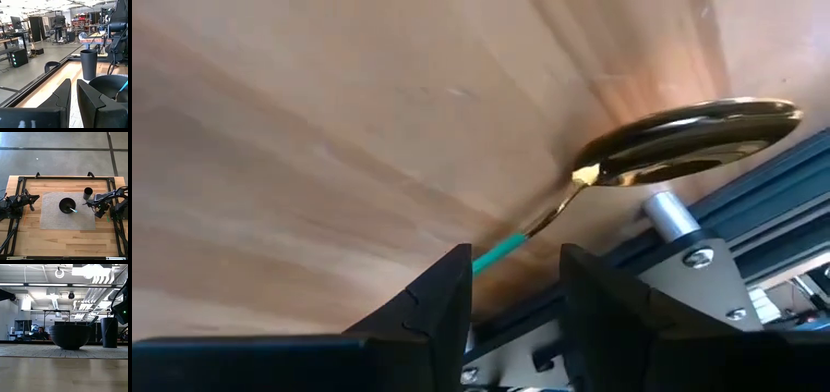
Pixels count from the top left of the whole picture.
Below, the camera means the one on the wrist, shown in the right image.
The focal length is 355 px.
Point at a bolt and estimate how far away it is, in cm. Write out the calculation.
Location: (699, 256)
Endpoints: (684, 263), (714, 253)
Size in pixels = √((714 − 684)² + (263 − 253)²) = 32 px
Physical size ≈ 1.0 cm
Distance from the camera = focal length × physical size / size in pixels = 355 × 1.0 / 32 = 11.1 cm
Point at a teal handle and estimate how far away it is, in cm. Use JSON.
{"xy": [497, 253], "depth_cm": 12.6}
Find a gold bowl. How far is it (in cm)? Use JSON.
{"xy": [689, 135], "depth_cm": 8.2}
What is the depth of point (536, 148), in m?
0.09
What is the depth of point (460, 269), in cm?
8.5
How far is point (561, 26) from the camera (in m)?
0.07
